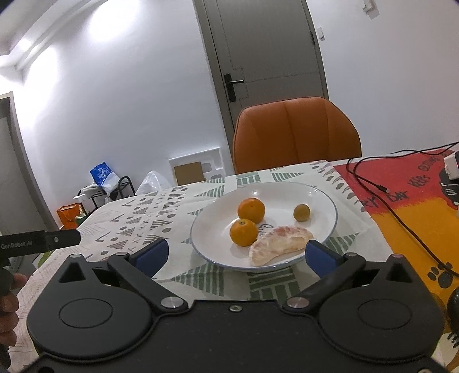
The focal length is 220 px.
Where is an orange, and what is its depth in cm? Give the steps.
Pixel: (251, 209)
Edge pixels: (239, 205), (264, 214)
Size in pixels = sqrt((264 - 239)^2 + (214 - 205)^2) = 27 px
Actual size ≈ 4.1 cm
Distance from the camera = focal length * actual size / size in pixels = 220 * 4.1 / 27 = 33.4 cm
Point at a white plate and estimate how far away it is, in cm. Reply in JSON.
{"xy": [212, 242], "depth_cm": 29.6}
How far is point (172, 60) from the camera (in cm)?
144.0
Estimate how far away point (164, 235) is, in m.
0.360
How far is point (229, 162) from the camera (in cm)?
177.7
